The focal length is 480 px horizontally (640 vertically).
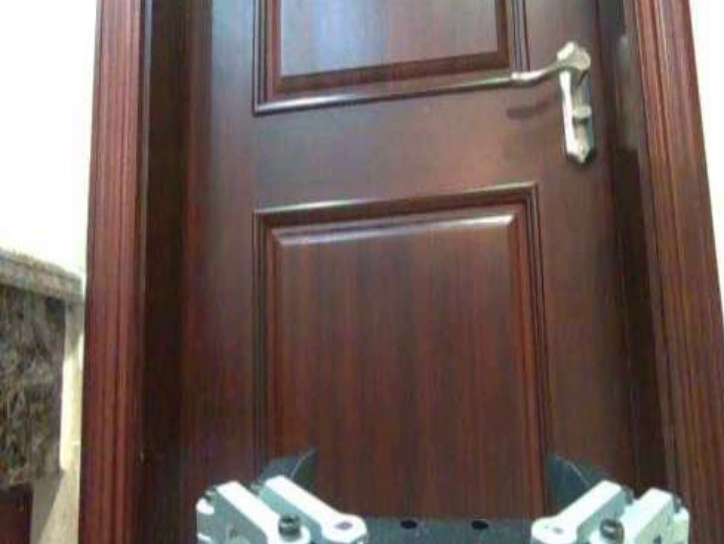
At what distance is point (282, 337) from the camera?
29.21 inches

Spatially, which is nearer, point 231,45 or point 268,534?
point 268,534

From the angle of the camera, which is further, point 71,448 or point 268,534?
point 71,448

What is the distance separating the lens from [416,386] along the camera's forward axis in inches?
27.25

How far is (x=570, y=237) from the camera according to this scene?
676 millimetres

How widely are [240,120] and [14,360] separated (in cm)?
39.9

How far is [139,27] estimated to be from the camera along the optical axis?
73.6 cm

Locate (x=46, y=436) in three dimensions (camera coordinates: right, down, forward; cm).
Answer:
(-40.0, 15.8, 64.1)

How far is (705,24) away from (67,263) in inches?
35.05

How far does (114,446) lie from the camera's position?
0.64m

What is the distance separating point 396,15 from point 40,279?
575 mm

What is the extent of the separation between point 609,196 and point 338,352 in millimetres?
439

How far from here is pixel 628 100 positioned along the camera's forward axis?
2.066 feet

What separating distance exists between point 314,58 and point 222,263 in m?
0.29

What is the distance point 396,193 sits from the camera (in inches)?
29.20

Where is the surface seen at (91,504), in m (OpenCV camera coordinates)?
(-0.343, 0.223, 0.631)

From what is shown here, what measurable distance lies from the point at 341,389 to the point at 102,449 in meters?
0.32

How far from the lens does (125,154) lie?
2.311 ft

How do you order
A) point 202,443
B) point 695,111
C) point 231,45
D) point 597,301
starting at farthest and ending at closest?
point 231,45 → point 202,443 → point 597,301 → point 695,111

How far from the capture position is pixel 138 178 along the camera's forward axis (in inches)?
27.54

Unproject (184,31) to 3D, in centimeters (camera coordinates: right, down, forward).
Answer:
(-28.5, -29.2, 82.2)

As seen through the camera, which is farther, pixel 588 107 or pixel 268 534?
pixel 588 107

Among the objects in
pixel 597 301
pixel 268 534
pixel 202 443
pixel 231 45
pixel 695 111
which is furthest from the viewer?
pixel 231 45
